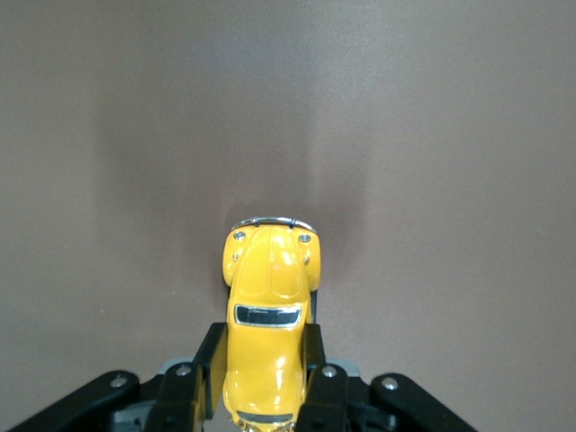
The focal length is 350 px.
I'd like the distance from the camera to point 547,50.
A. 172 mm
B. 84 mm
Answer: A
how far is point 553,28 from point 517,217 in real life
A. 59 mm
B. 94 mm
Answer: B
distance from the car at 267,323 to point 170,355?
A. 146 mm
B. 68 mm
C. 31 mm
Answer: B
